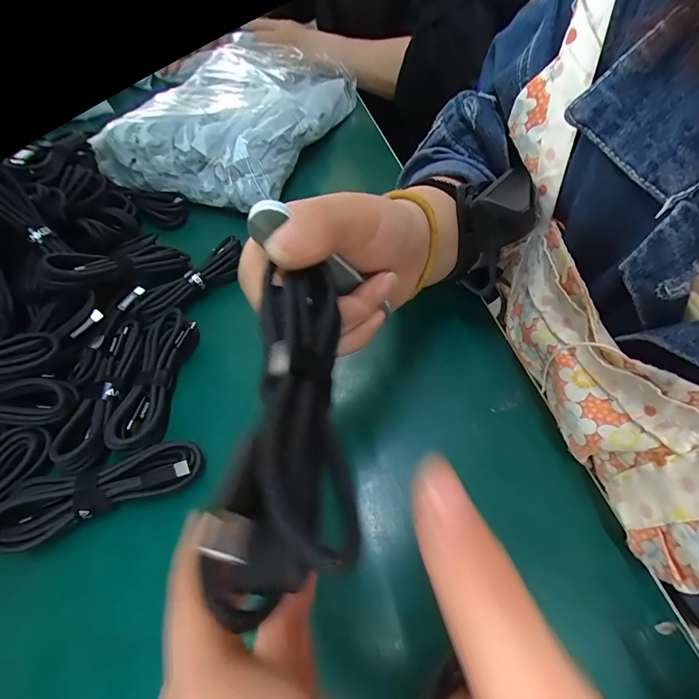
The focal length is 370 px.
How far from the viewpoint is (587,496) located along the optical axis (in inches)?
8.37

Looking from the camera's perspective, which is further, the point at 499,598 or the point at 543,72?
the point at 543,72

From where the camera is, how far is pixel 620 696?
180 millimetres

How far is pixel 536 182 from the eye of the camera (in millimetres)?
239

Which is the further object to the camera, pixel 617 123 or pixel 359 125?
pixel 359 125

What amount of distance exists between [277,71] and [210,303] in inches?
14.61

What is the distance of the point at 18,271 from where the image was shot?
0.285m

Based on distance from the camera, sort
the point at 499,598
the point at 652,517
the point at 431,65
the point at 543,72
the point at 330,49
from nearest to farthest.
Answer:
the point at 499,598 → the point at 652,517 → the point at 543,72 → the point at 431,65 → the point at 330,49

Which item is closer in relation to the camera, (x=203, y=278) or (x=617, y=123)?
(x=617, y=123)

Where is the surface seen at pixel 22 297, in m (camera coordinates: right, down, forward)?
(-0.255, -0.041, 0.290)

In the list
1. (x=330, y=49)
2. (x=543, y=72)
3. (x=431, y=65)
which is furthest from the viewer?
(x=330, y=49)

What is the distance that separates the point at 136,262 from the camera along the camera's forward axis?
301 millimetres

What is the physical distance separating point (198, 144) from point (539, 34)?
30.3cm

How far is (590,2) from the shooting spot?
0.194m

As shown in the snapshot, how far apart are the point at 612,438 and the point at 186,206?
0.423m

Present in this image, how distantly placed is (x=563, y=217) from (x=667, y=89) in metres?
0.072

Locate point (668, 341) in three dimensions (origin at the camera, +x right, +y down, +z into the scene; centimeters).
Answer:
(13.1, -0.3, 15.2)

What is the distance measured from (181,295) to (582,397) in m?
0.295

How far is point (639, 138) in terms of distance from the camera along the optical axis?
16.8 cm

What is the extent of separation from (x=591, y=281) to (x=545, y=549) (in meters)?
0.152

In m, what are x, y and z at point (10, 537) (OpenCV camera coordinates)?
(-0.187, 0.103, 0.204)

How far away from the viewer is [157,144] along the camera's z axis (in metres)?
0.380

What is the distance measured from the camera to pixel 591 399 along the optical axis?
194 millimetres
